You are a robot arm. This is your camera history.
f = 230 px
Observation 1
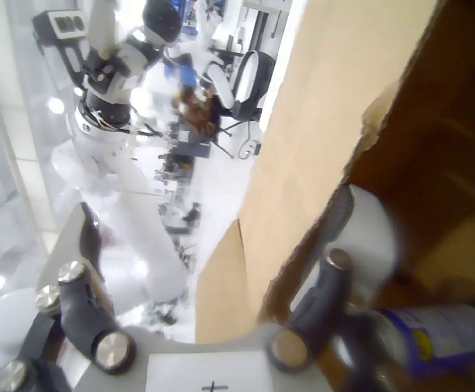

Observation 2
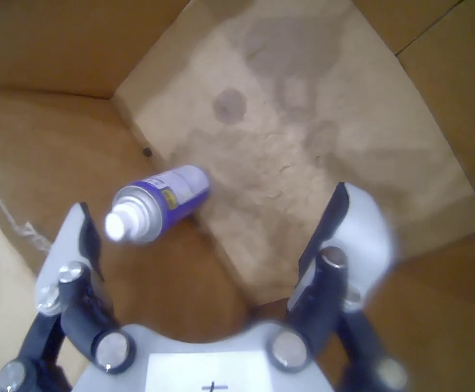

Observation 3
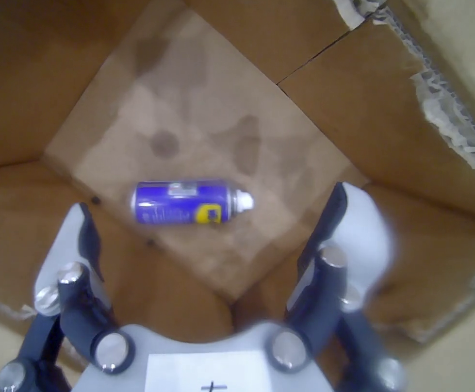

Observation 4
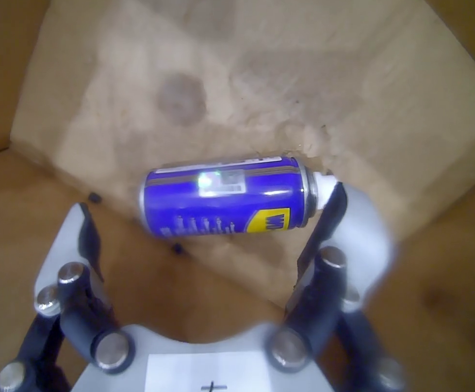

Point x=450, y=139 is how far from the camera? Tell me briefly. Close to 154 millimeters.
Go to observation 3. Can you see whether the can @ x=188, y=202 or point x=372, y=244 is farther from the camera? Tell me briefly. That would be the can @ x=188, y=202.
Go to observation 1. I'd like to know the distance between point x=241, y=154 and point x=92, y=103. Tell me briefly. Around 2907 millimeters.
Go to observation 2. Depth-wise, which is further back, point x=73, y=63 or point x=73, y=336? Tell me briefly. Point x=73, y=63 lies farther out.
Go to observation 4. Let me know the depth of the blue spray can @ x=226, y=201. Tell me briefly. Looks like 128 millimeters.
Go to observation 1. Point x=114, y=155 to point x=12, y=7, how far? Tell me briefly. The distance is about 5785 millimeters.
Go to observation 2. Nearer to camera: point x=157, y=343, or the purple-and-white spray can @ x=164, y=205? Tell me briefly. Should be point x=157, y=343.
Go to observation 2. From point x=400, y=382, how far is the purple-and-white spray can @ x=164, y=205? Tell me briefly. My estimate is 145 millimeters.
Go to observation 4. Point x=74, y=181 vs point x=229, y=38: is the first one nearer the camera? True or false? False
